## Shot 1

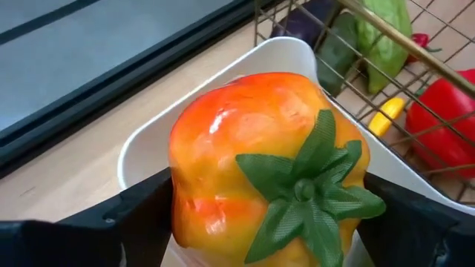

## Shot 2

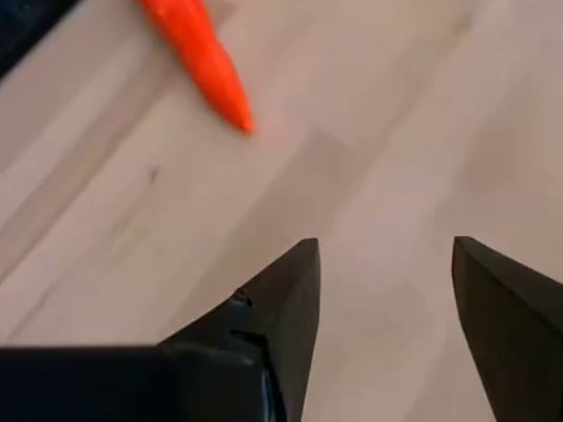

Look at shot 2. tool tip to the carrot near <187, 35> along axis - 18.9cm.
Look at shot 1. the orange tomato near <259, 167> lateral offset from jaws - Left: 0.5cm.
